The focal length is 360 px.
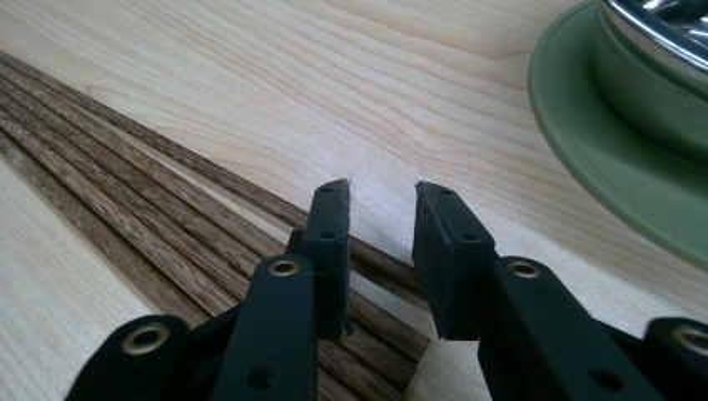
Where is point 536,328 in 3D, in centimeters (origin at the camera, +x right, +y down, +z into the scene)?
(2.7, 1.9, 5.4)

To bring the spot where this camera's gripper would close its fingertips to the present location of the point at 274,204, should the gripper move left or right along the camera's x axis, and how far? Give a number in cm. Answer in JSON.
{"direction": "left", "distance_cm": 3.6}

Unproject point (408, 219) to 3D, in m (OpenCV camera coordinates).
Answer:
(0.018, 0.007, 0.122)

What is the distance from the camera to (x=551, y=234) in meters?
0.117

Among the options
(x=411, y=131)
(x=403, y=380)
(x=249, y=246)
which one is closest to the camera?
(x=403, y=380)

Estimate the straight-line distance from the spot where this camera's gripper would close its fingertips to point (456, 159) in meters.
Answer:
0.043

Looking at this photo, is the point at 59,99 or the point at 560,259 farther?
the point at 59,99

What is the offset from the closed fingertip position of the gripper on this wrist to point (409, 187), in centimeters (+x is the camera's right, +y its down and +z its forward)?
(1.1, -1.1, 1.6)

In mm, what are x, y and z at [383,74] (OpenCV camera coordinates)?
(13, -56, 160)

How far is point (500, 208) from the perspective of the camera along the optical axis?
4.84 inches

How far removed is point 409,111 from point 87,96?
0.143 m

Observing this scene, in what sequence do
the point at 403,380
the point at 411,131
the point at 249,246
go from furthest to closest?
the point at 411,131, the point at 249,246, the point at 403,380

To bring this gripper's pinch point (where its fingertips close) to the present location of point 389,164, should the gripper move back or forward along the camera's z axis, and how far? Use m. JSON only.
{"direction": "forward", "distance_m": 0.022}

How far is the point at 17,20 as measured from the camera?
0.198m

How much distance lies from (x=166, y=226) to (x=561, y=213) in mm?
134

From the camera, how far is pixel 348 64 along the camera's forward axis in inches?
6.50

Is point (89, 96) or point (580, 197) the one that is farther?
point (89, 96)

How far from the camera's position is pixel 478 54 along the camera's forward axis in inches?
6.48

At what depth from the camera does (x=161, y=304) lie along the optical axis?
0.110 m

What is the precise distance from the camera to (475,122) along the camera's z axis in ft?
0.470

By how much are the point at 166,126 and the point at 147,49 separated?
57 millimetres

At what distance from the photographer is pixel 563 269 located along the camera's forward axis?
11.1cm

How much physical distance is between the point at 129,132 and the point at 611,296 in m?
0.183

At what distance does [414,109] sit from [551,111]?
52 mm

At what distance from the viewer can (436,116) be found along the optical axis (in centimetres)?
14.6

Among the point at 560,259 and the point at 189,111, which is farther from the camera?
the point at 189,111
